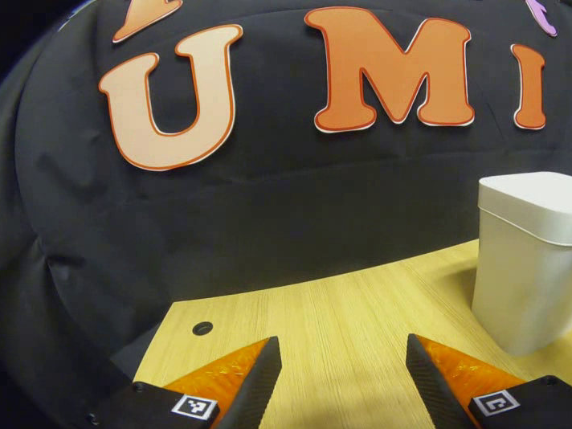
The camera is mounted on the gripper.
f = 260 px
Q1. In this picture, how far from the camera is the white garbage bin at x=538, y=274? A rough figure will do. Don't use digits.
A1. Nineteen centimetres

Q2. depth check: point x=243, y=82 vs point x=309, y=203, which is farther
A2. Point x=309, y=203

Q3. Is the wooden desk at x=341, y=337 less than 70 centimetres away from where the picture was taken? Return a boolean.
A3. True

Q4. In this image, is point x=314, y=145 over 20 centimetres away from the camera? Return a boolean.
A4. True

